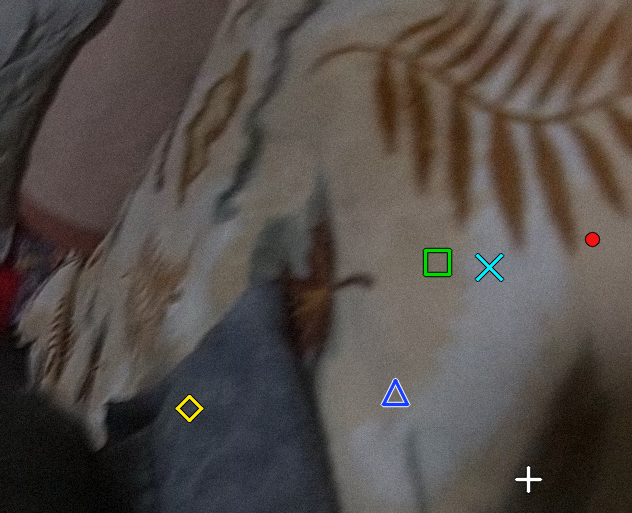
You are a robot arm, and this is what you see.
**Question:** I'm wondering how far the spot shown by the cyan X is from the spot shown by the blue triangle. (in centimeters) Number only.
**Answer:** 5.2

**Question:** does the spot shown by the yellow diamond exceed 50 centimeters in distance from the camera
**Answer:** no

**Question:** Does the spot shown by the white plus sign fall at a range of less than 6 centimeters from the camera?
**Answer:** no

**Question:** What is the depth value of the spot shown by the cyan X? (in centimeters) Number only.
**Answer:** 15.5

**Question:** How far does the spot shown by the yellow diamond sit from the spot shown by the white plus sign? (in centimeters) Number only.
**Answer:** 17.3

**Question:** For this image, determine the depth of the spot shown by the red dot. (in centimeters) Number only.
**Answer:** 12.9

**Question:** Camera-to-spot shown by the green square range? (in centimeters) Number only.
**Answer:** 17.2

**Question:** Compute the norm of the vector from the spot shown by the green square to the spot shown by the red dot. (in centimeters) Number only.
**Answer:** 5.7

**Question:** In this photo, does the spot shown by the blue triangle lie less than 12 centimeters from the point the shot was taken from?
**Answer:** no

